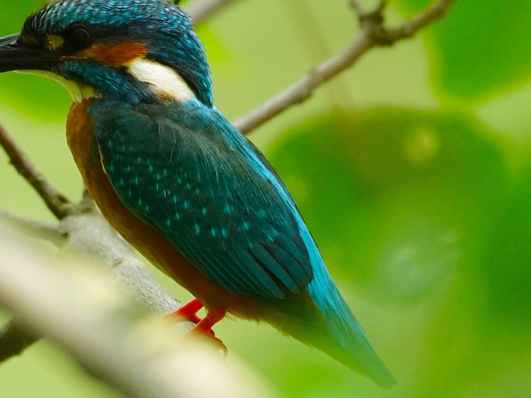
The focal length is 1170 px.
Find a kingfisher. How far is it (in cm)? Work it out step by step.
Location: (174, 166)
Opposite edges: (32, 14), (383, 385)
Size in pixels = √((383 − 32)² + (385 − 14)²) = 511 px
Actual size ≈ 14.0 cm
Depth = focal length × actual size ÷ size in pixels = 1170 × 14.0 ÷ 511 = 32.1 cm
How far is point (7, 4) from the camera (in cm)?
37.8
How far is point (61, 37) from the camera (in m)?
0.33
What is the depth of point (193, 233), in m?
0.31
